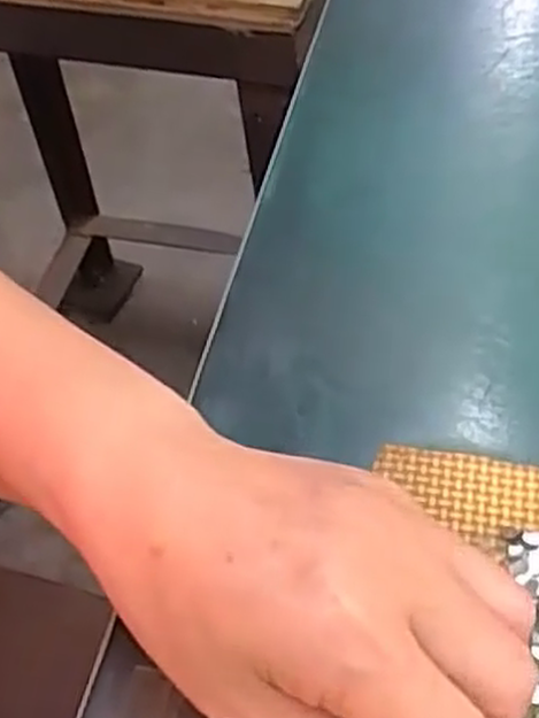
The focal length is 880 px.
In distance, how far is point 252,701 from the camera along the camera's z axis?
0.757 feet

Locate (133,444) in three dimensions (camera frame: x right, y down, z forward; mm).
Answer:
(-39, 24, 262)

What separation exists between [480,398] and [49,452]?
0.537ft

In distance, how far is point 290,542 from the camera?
22.6 cm

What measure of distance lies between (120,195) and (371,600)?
1597 mm

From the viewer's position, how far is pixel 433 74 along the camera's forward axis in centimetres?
44.6

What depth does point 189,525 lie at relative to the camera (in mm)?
236

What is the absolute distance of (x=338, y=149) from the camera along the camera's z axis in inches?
16.22

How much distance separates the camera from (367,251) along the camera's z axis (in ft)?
1.246

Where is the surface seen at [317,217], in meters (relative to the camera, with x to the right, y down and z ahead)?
(0.022, -0.064, 0.389)

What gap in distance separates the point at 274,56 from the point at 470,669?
15.54 inches

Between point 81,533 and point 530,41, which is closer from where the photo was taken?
point 81,533

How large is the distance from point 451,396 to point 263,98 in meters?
0.285

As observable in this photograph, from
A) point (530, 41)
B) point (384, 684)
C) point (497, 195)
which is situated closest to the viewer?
point (384, 684)

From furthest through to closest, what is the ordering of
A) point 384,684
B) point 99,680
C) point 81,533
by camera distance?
point 99,680 → point 81,533 → point 384,684

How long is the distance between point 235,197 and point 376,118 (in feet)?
4.244

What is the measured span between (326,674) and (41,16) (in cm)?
46.2

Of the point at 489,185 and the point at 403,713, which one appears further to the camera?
the point at 489,185

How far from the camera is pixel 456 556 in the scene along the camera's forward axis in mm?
237

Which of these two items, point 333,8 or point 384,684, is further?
point 333,8

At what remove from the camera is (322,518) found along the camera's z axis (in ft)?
0.762

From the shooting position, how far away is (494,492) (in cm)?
30.8

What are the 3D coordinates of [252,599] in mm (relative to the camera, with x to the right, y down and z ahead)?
(-4, 57, 219)
